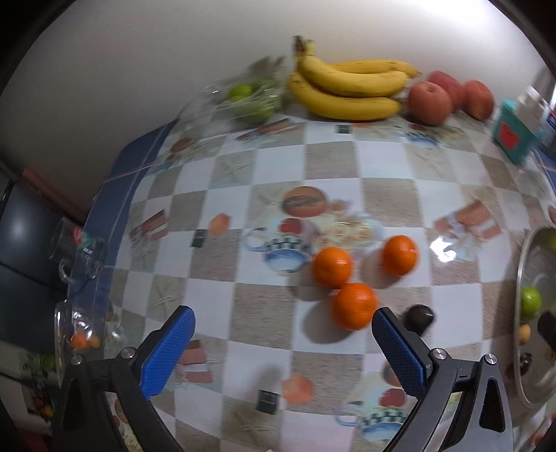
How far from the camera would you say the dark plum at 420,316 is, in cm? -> 14.2 cm or so.
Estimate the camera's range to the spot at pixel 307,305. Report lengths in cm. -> The spot at pixel 307,305 sits about 19.3 cm away.
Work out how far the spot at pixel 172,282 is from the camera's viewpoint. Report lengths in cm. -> Looks like 24.2 cm.
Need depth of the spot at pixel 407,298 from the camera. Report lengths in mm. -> Around 169 mm.
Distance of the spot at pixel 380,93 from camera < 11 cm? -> no
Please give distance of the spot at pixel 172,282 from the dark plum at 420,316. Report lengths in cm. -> I'd say 27.2 cm.
